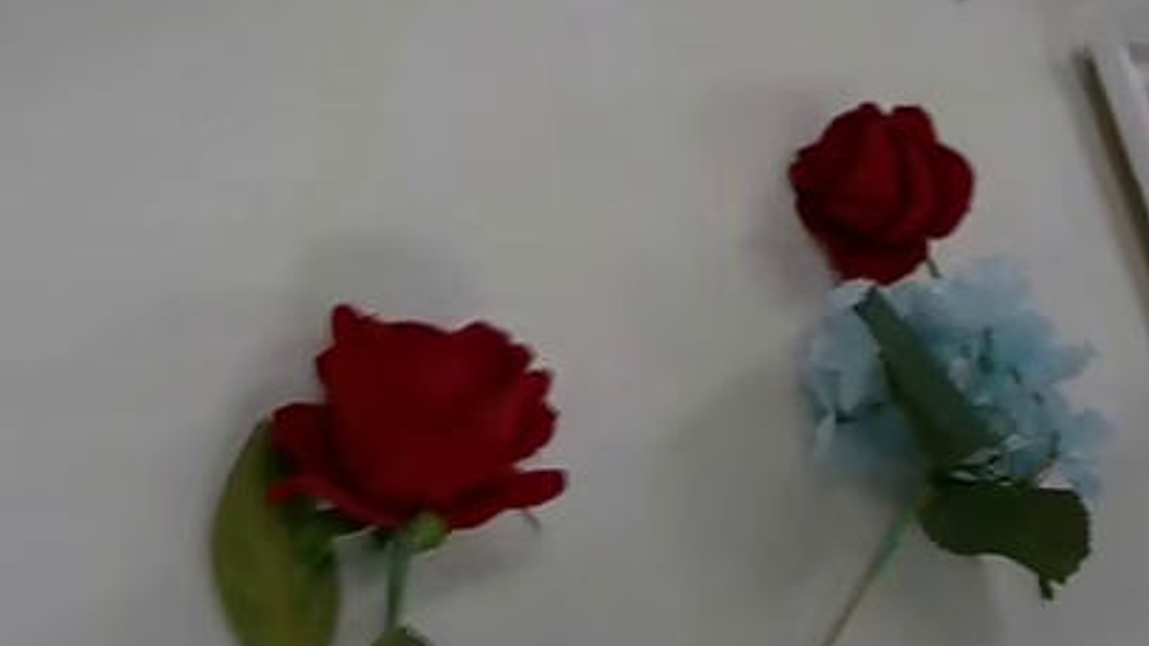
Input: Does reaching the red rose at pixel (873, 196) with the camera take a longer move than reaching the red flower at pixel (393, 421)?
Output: yes
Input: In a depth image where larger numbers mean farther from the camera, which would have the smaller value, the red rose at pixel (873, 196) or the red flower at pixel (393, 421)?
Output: the red flower
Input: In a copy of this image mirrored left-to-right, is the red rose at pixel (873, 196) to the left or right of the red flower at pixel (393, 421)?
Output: left
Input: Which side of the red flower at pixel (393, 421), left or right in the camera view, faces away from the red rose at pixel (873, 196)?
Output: left
